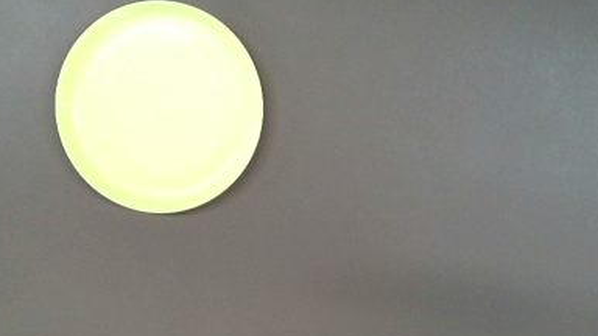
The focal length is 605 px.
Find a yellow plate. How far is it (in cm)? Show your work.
Pixel: (159, 106)
Opposite edges: (159, 0), (159, 213)
Apparent size = 213 - 0 = 213 px
True size: about 18.8 cm
Depth = focal length * true size / apparent size = 605 * 18.8 / 213 = 53.4 cm
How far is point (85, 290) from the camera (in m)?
0.59
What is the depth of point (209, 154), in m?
0.55
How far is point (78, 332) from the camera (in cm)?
59.5
